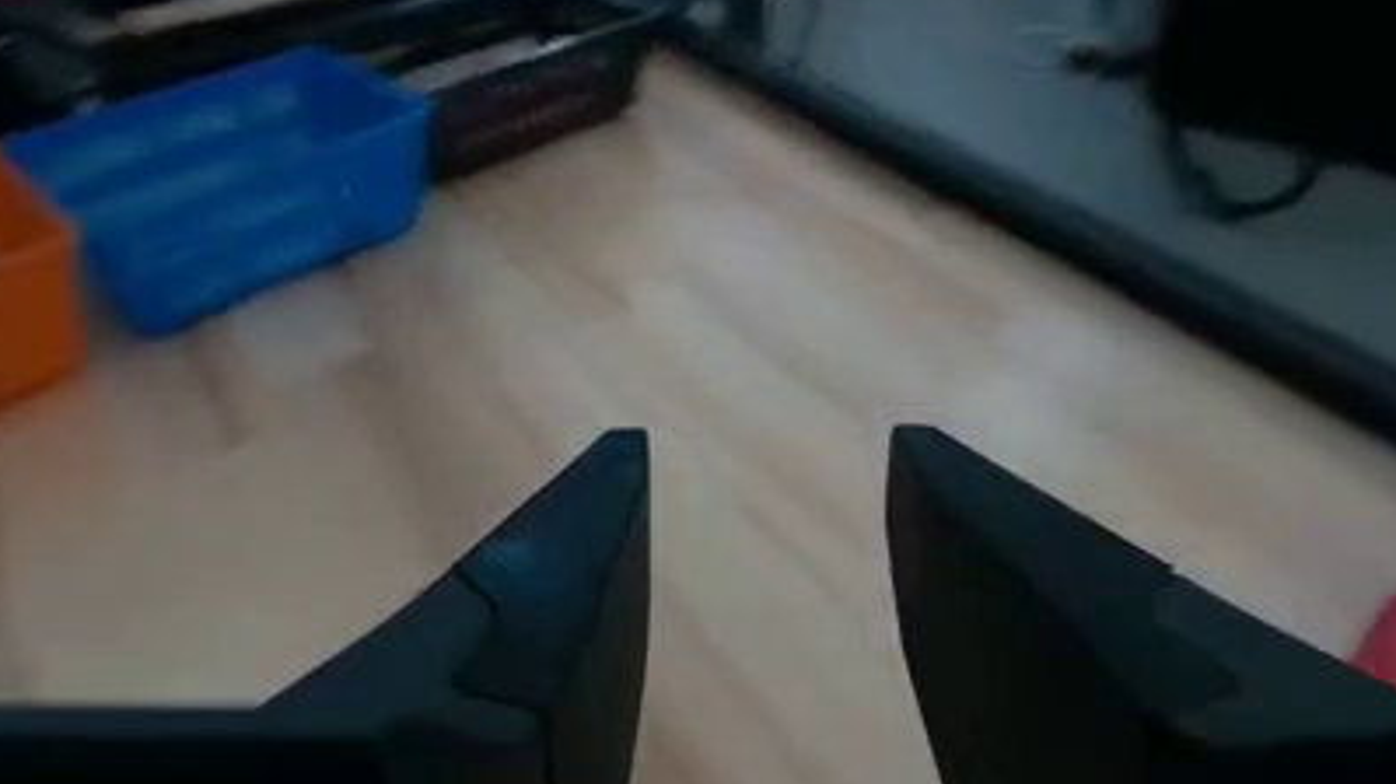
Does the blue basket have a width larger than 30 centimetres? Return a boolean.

False

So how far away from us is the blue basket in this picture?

43.6 centimetres.

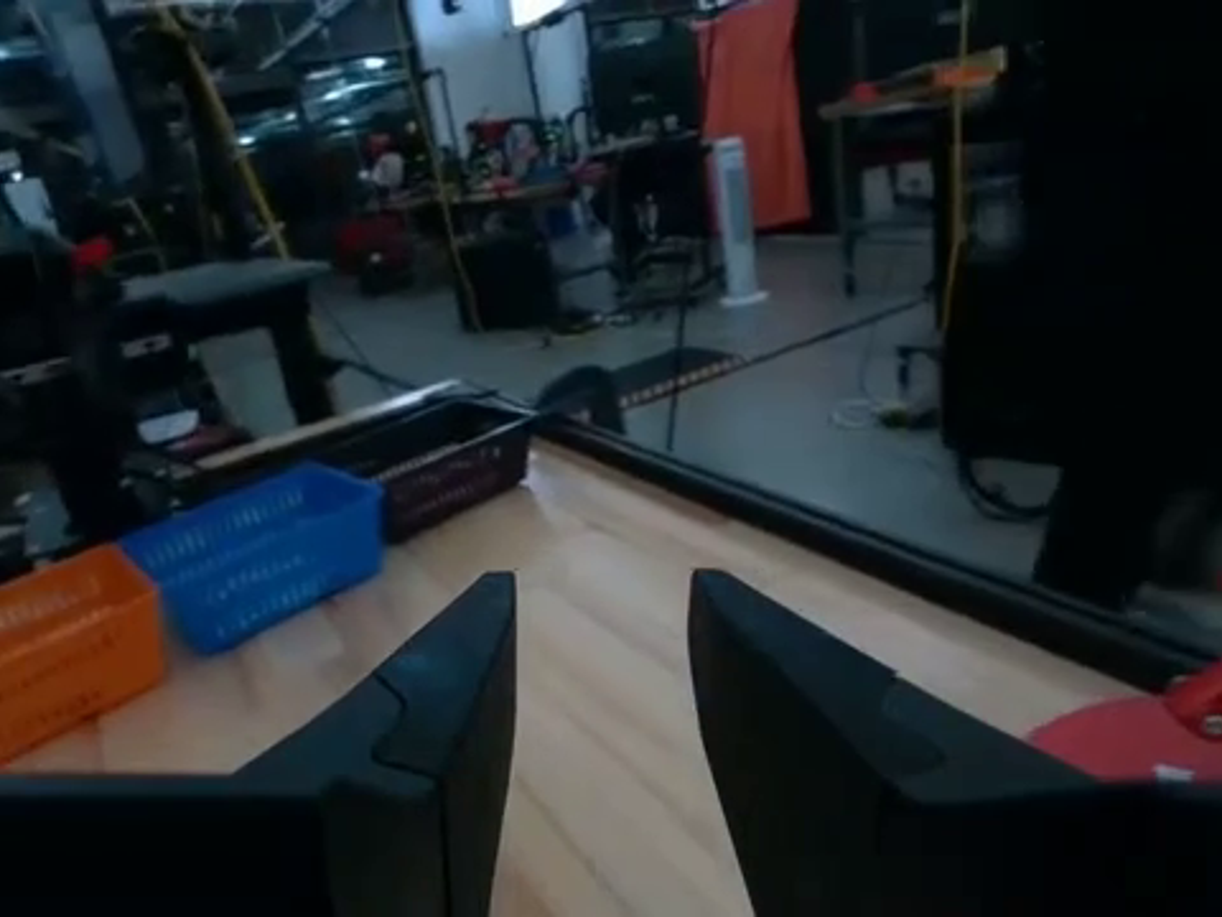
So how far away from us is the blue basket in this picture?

49.7 centimetres.

